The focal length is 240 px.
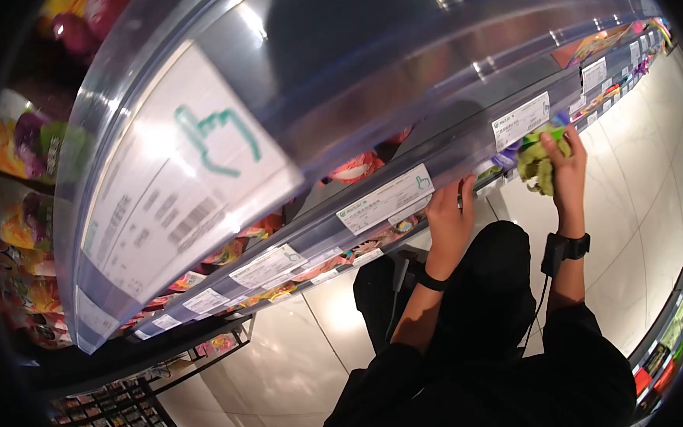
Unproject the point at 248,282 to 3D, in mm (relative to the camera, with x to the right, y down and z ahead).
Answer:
(-121, 90, 287)

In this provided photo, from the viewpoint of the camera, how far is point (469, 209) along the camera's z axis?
322mm

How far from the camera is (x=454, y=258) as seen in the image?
0.339 m

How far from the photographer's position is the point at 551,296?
0.295 metres

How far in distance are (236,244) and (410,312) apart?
0.317 meters

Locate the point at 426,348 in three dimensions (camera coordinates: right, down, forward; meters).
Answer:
(0.160, 0.262, 0.389)

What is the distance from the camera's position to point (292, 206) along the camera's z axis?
0.248 metres

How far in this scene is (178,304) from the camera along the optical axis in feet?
1.028

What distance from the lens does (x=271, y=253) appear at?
0.258 meters

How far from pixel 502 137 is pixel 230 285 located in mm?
376

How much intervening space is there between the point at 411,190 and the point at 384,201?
0.097 feet

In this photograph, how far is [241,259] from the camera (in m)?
0.265

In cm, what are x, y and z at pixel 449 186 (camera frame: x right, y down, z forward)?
(14.8, -3.7, 30.6)

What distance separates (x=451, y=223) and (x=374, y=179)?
6.29 inches

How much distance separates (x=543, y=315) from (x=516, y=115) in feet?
1.318

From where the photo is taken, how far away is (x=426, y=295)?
0.376 metres

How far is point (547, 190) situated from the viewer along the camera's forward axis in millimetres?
255
